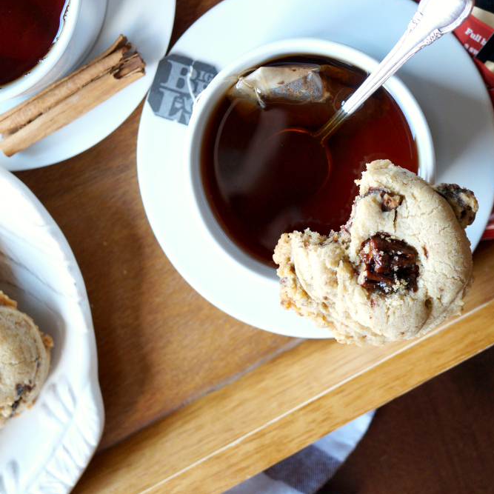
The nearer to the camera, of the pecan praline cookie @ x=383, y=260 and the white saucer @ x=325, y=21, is the pecan praline cookie.
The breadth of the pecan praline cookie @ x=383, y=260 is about 7.2 centimetres.
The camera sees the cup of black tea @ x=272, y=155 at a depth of 32.5 centimetres.
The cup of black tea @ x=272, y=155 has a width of 10.0 centimetres.
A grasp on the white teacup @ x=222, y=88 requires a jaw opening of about 9.1 centimetres.
